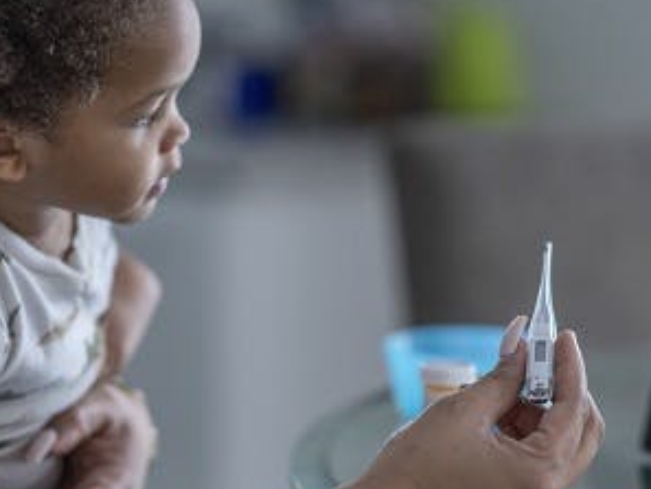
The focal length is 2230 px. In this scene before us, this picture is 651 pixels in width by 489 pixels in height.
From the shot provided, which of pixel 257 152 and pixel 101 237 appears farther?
pixel 257 152

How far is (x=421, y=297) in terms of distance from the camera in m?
2.18

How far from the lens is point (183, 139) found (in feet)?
4.44

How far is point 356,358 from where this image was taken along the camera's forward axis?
10.2 ft

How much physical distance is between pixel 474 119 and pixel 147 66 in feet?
6.55

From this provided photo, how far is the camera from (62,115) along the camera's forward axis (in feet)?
4.17

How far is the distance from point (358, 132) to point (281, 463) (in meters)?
0.48

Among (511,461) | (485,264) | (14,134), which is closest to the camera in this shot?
(511,461)

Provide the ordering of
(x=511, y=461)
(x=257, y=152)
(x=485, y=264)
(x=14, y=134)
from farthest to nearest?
1. (x=257, y=152)
2. (x=485, y=264)
3. (x=14, y=134)
4. (x=511, y=461)

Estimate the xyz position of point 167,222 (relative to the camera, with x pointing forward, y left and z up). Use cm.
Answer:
(293, 21, 3)

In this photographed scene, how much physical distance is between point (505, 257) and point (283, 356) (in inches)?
35.8

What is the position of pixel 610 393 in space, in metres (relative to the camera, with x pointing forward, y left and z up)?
(1.67, -0.21, -0.11)

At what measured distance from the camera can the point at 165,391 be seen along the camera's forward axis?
9.60 feet

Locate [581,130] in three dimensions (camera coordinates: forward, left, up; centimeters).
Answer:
(224, -26, 12)

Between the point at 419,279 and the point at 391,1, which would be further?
the point at 391,1

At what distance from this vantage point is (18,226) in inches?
52.8

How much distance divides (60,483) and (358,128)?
183 centimetres

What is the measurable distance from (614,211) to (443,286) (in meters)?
0.20

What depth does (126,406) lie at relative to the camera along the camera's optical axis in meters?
1.45

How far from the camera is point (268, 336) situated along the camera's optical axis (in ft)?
9.89

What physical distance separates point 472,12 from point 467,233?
115cm

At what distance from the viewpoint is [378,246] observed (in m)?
3.13
